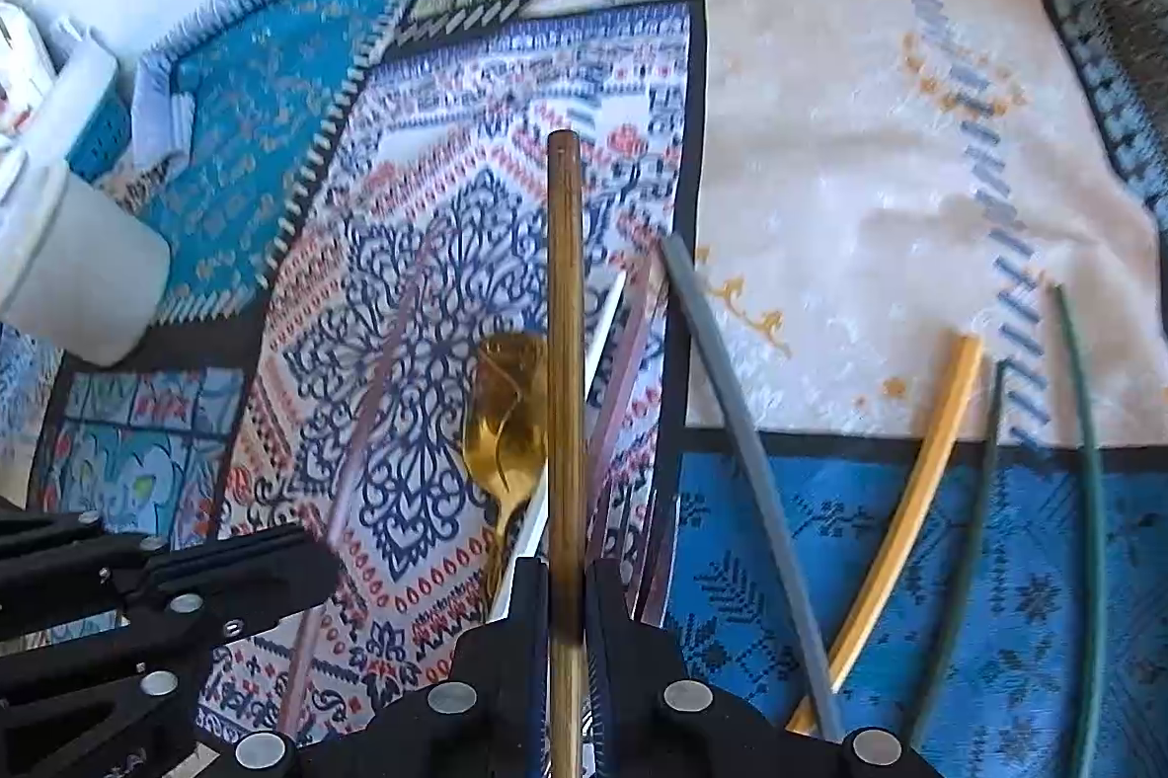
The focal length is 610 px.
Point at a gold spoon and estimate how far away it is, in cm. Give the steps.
Position in the image: (504, 428)
Endpoints: (501, 580), (505, 333)
Size in the image = √((505 - 501)² + (580 - 333)²) = 247 px
Real size ≈ 6.9 cm
Depth = focal length · real size / size in the image = 610 · 6.9 / 247 = 17.0 cm
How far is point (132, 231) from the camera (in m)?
0.26
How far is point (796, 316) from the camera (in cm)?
16.0
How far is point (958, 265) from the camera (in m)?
0.15
